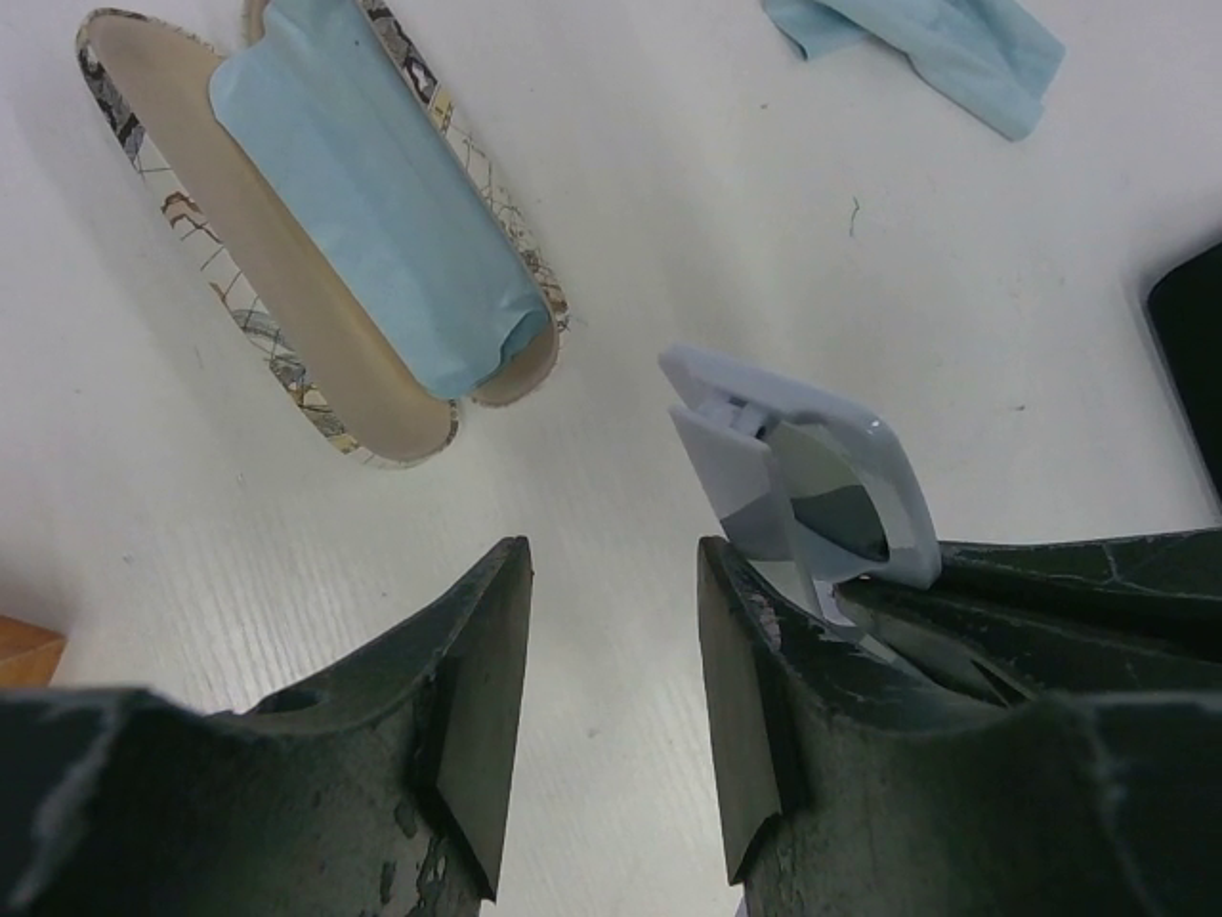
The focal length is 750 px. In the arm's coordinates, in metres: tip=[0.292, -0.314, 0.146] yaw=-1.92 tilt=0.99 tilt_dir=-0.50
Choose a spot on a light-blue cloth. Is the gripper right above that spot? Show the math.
Light-blue cloth: pixel (316, 104)
Going straight down, the gripper lands at: (533, 543)
Offset right in the image ≈ -0.077 m
Offset up in the image ≈ 0.150 m
Image right, in the arm's axes = (cos(yaw), sin(yaw)) = (cos(-1.92), sin(-1.92)) = (-0.342, -0.940)
Image up, in the arm's axes = (-sin(yaw), cos(yaw)) = (0.940, -0.342)
Move = offset right × image right + offset up × image up = -0.077 × (-0.342, -0.940) + 0.150 × (0.940, -0.342) = (0.167, 0.021) m
Target = tip + move = (0.292, -0.314) + (0.167, 0.021) = (0.459, -0.293) m
Length of the move = √(0.167² + 0.021²) = 0.168 m
Lined up (within 0.02 m)? 0.168 ≥ 0.02, so no
